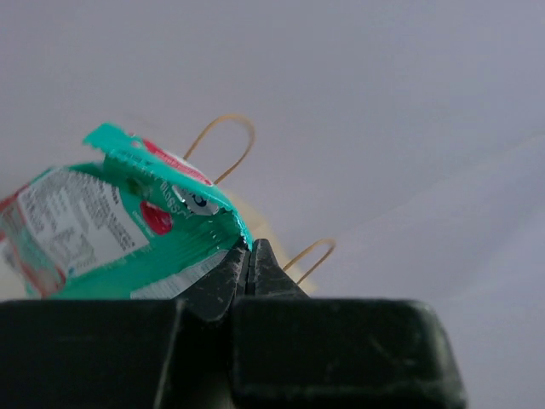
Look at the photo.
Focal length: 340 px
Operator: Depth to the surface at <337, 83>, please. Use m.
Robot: 0.459
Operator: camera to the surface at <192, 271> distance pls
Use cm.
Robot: 15.2
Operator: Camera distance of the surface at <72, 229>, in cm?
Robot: 15.3
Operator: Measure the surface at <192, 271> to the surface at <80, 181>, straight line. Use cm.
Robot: 6.5
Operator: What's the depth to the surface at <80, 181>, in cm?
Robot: 15.1
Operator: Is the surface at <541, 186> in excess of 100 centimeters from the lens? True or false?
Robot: False.
